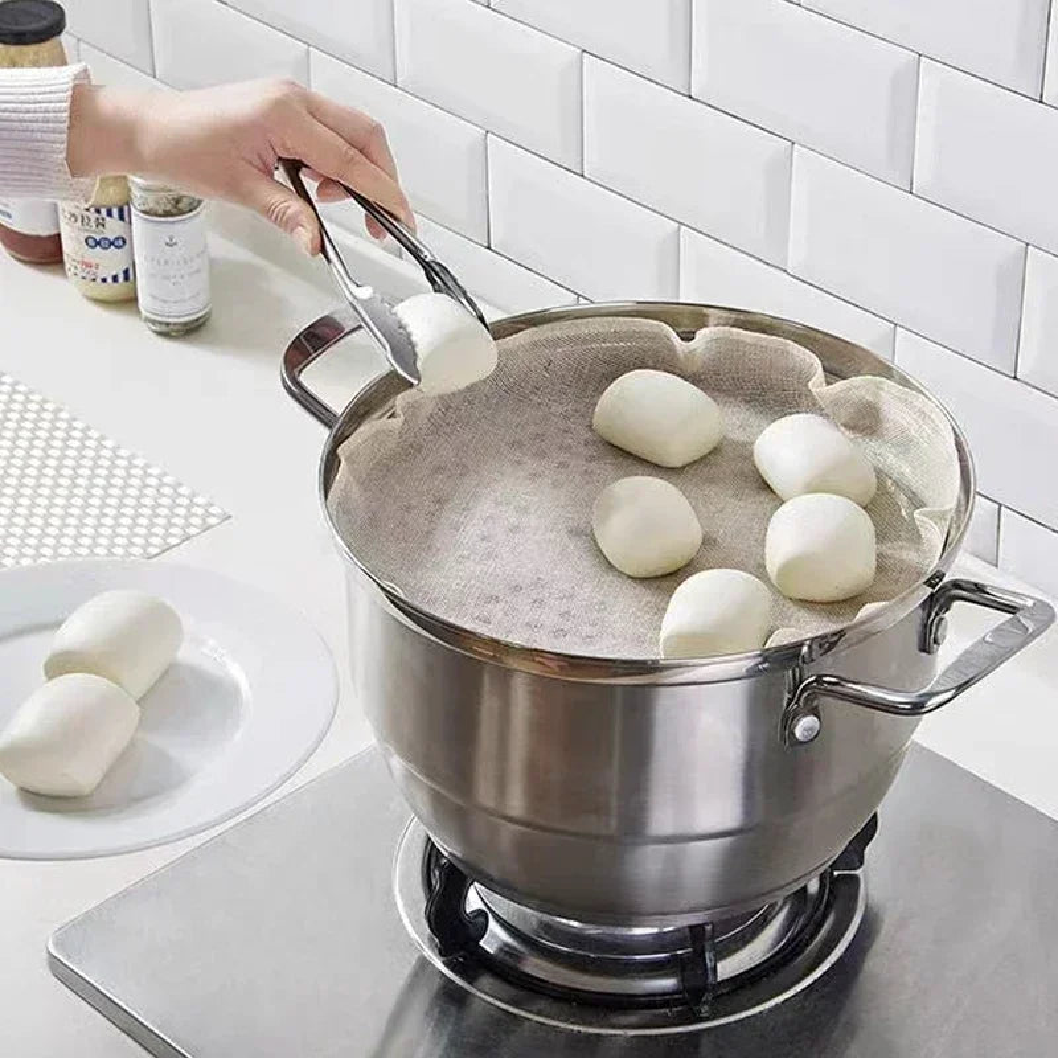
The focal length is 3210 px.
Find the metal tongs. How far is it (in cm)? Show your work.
Pixel: (366, 294)
Edge pixels: (290, 159), (419, 378)
Span in pixels = √((419 − 290)² + (378 − 159)²) = 254 px
Actual span ≈ 11.6 cm
Distance from the camera = focal length × actual span / span in pixels = 3210 × 11.6 / 254 = 146.6 cm
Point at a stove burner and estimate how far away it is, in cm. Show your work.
Pixel: (626, 956)
Edge pixels: (415, 940), (840, 952)
Span in pixels = √((840 − 415)² + (952 − 940)²) = 425 px
Actual span ≈ 19.9 cm
Distance from the camera = focal length × actual span / span in pixels = 3210 × 19.9 / 425 = 150.3 cm
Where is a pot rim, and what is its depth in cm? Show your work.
Pixel: (656, 667)
Edge pixels: (333, 529), (974, 497)
Span in pixels = √((974 − 333)² + (529 − 497)²) = 642 px
Actual span ≈ 26.4 cm
Distance from the camera = focal length × actual span / span in pixels = 3210 × 26.4 / 642 = 132.0 cm
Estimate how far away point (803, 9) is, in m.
1.700
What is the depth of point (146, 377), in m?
2.006
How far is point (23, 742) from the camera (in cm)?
159.9
